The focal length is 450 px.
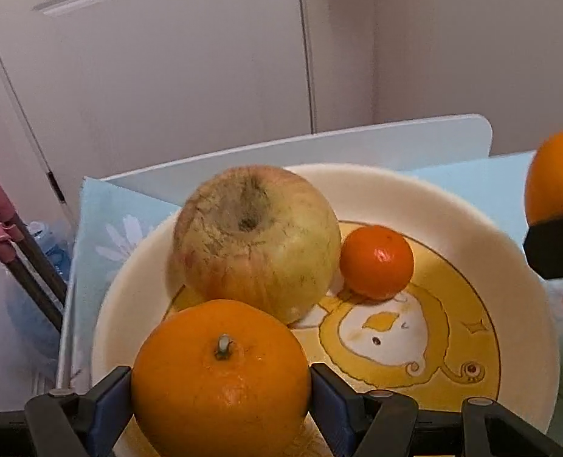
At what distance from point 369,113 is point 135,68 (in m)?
0.658

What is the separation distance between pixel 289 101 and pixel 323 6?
0.283 m

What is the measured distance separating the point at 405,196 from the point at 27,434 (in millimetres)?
212

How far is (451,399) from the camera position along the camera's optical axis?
0.176 m

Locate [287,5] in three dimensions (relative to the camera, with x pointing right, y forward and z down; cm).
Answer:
(2.9, 101.6, -54.6)

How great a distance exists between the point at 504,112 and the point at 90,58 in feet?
2.988

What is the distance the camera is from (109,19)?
93.5cm

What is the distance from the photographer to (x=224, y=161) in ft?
0.862

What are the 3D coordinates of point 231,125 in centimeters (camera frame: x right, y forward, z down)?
(-13.2, 121.3, -28.2)

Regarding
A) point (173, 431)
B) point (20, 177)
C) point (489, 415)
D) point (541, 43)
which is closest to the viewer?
point (489, 415)

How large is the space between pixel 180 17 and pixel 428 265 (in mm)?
965

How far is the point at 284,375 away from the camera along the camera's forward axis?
0.414ft

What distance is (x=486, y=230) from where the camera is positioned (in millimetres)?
211

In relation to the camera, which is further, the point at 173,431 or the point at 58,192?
the point at 58,192

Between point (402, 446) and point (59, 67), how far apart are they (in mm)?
1149

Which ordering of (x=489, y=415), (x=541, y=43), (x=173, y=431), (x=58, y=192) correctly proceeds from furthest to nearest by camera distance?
(x=58, y=192) → (x=541, y=43) → (x=173, y=431) → (x=489, y=415)

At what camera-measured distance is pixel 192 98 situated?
113.2 centimetres

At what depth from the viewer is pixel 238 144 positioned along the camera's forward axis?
1260 millimetres

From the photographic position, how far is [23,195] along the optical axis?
1089 millimetres

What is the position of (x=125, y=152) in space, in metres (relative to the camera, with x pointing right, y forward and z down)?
(-0.423, 1.187, -0.214)

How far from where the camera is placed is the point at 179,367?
0.121 meters

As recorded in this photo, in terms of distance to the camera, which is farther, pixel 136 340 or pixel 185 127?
pixel 185 127

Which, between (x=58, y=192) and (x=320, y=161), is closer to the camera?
(x=320, y=161)
